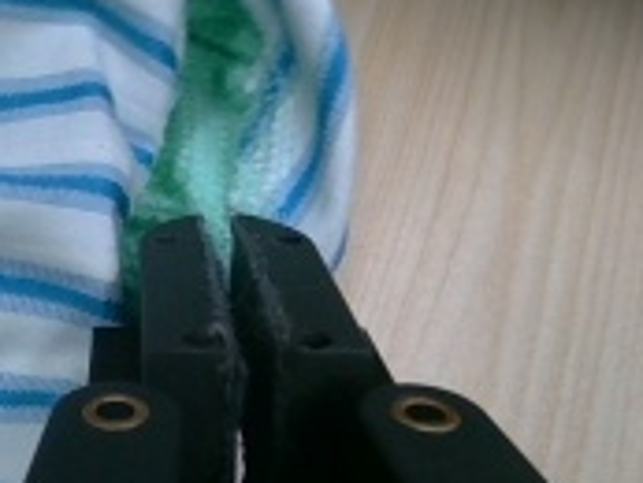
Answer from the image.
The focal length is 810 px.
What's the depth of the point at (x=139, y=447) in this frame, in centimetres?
Close to 6.4 centimetres.
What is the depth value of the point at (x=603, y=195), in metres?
0.178 metres.
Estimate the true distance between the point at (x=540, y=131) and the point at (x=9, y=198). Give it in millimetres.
About 116 millimetres, straight-line.
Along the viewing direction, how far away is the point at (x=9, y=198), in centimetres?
About 10.2 centimetres from the camera.
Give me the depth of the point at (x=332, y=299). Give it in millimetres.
Depth: 85 millimetres.
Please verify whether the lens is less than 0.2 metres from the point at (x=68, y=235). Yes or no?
yes
